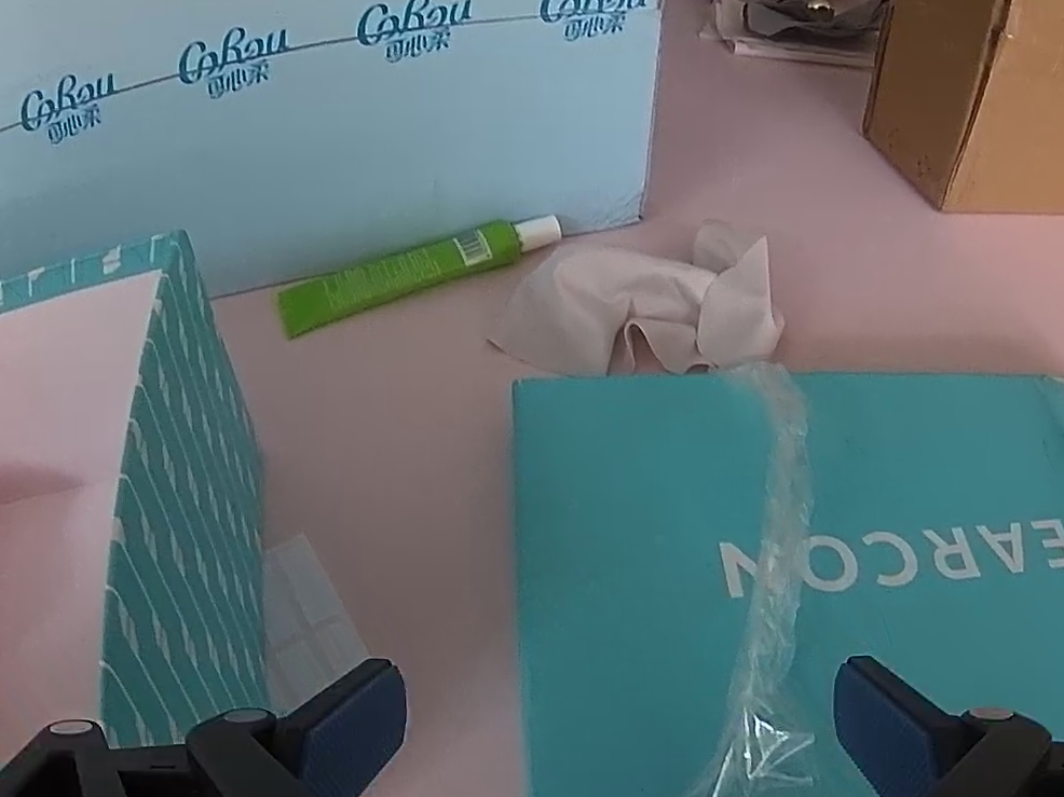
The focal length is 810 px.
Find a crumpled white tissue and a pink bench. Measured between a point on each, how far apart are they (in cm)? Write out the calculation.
Crumpled white tissue: at (654, 301), depth ≈ 37.9 cm
Pink bench: at (427, 430), depth ≈ 34.3 cm
Offset across the image ≈ 11.9 cm
Depth offset = 37.9 − 34.3 = 3.6 cm
Total distance = √(offset across the image² + depth offset²) = √(11.9² + 3.6²) = 12.4 cm
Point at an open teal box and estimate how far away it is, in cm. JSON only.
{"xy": [179, 495], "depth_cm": 20.8}
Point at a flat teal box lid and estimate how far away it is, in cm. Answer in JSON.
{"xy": [881, 581], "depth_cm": 26.7}
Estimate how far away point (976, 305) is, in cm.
42.9
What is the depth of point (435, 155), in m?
0.374
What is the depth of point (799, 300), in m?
0.416
